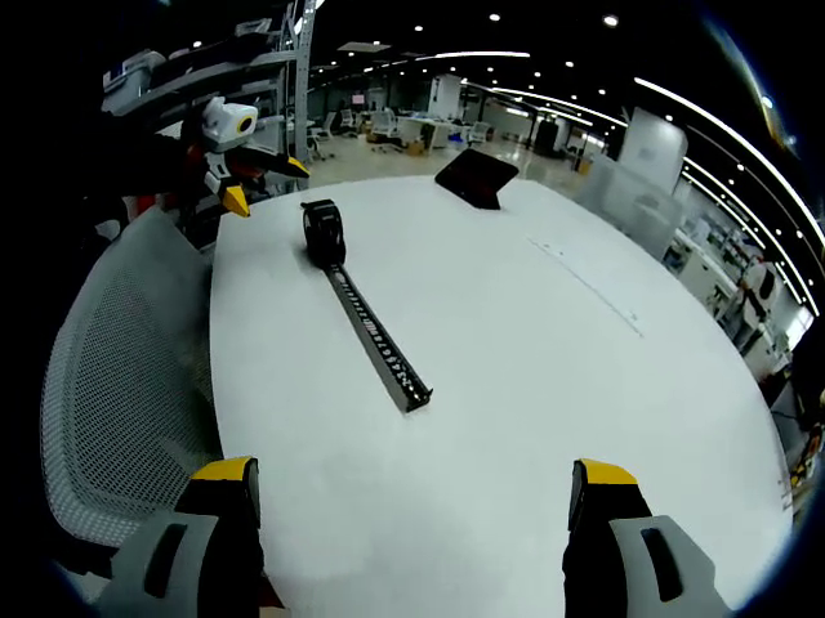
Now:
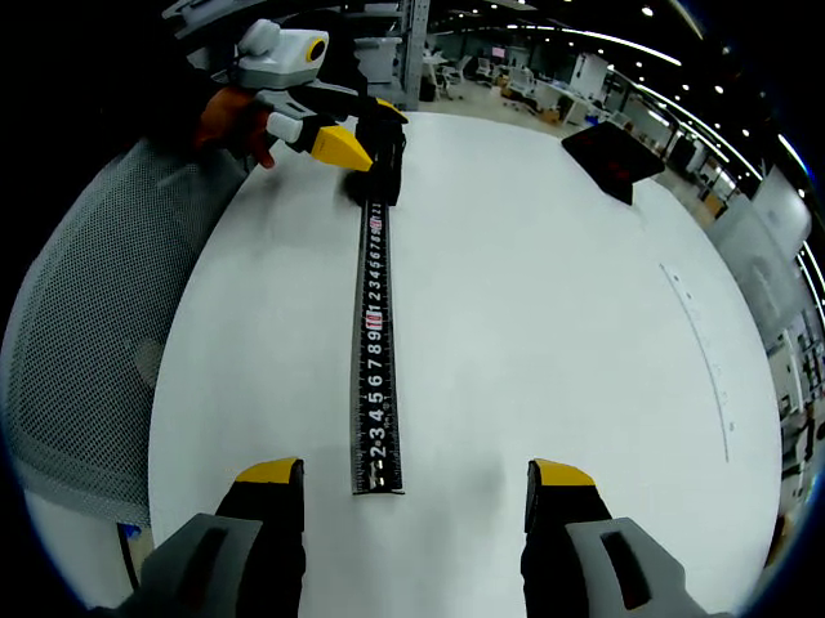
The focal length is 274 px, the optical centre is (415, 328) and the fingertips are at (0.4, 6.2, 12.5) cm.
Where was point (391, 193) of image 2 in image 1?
[340, 257]
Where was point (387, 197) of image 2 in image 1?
[338, 260]
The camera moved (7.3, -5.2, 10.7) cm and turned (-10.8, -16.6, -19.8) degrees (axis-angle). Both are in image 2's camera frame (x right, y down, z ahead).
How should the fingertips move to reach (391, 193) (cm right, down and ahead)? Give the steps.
In image 1: (340, 257)
Lens distortion: small
Without the rotation = (340, 257) rotated by (10.8, 16.6, 19.8) degrees = (456, 192)
Parallax in x = 456 − 391 = 65 px
Pixels from centre = 456 − 415 = 41 px
Depth = (focal length × move right − pixels from centre × move ahead) ÷ parallax = (274 × 7.3 − 41 × 10.7) ÷ 65 = (2000.2 − 438.7) ÷ 65 = 1561.5 ÷ 65 = 24.0 cm
Right of the camera ≈ -2.3 cm
Down from the camera ≈ -13.0 cm
From the fingertips = (right, down, depth) − fingertips = (-2.3, -13.0, 24.0) − (0.4, 6.2, 12.5) = (-2.7, -19.2, 11.5) cm
Between the fingers? no
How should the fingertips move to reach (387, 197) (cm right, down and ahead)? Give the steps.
In image 1: (338, 260)
Lens distortion: small
Without the rotation = (338, 260) rotated by (10.8, 16.6, 19.8) degrees = (453, 195)
Parallax in x = 453 − 387 = 66 px
Pixels from centre = 453 − 415 = 38 px
Depth = (focal length × move right − pixels from centre × move ahead) ÷ parallax = (274 × 7.3 − 38 × 10.7) ÷ 66 = (2000.2 − 406.6) ÷ 66 = 1593.6 ÷ 66 = 24.1 cm
Right of the camera ≈ -2.7 cm
Down from the camera ≈ -12.6 cm
From the fingertips = (right, down, depth) − fingertips = (-2.7, -12.6, 24.1) − (0.4, 6.2, 12.5) = (-3.1, -18.8, 11.6) cm
Between the fingers? no
